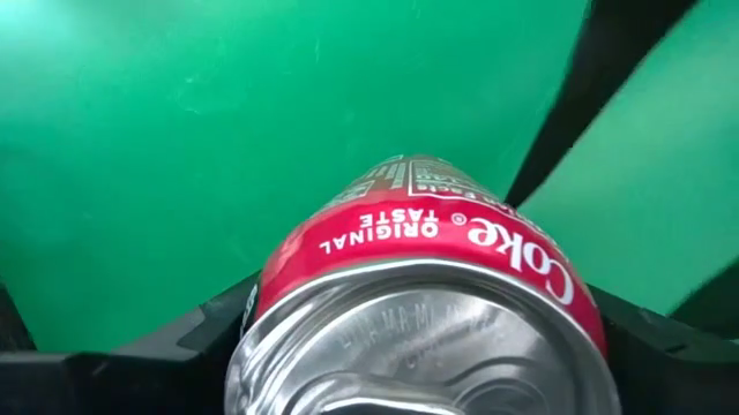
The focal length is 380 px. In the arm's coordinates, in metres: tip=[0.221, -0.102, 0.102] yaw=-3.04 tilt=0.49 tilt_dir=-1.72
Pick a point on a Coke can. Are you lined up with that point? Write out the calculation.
Coke can: pixel (422, 301)
Going straight down, the gripper lands at: (407, 275)
Gap right in the image ~ -0.009 m (measured in the arm's xy plane; from this camera angle, the point appears right of the landing spot)
Gap up in the image ~ -0.001 m
Image right, in the arm's axes = (cos(yaw), sin(yaw)) = (cos(-3.04), sin(-3.04)) = (-0.995, -0.101)
Image up, in the arm's axes = (-sin(yaw), cos(yaw)) = (0.101, -0.995)
Move = gap right * image right + gap up * image up = -0.009 * (-0.995, -0.101) + (-0.001) * (0.101, -0.995) = (0.009, 0.002) m
Target = tip + move = (0.221, -0.102) + (0.009, 0.002) = (0.230, -0.100) m
Length of the move = sqrt(0.009**2 + 0.002**2) = 0.009 m
Lined up (within 0.02 m)? 0.009 < 0.02, so yes
